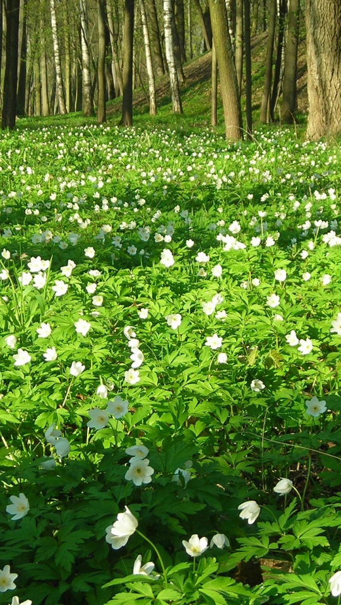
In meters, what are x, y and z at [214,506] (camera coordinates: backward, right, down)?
(-1.66, 0.13, 0.61)

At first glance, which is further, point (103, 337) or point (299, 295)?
point (299, 295)

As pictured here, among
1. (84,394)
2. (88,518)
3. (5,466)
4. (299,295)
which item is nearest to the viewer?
(88,518)

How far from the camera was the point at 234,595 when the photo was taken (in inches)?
53.6

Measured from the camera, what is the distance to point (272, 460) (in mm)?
2246

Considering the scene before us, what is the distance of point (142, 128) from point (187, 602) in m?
14.2

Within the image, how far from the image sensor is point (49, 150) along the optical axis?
1034cm

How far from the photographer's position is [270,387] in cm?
269

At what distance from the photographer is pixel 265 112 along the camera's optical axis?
16844 mm

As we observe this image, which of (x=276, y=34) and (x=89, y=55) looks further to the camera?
(x=89, y=55)

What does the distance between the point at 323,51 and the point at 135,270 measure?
8.10 m

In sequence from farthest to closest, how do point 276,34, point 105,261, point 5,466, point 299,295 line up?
1. point 276,34
2. point 105,261
3. point 299,295
4. point 5,466

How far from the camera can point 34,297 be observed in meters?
3.76

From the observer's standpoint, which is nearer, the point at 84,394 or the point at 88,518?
the point at 88,518

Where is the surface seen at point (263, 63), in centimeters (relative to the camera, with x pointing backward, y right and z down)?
(-2416, 403, -1041)

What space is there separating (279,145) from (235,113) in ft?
4.74

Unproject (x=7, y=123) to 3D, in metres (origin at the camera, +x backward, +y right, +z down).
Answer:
(-14.59, -4.28, -4.71)

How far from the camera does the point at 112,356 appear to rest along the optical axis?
9.37 ft

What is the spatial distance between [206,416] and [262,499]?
1.25 feet

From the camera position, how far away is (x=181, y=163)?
8617mm

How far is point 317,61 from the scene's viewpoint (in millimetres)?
10281

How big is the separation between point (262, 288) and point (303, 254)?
0.60 metres

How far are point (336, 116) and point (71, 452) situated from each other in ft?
32.0
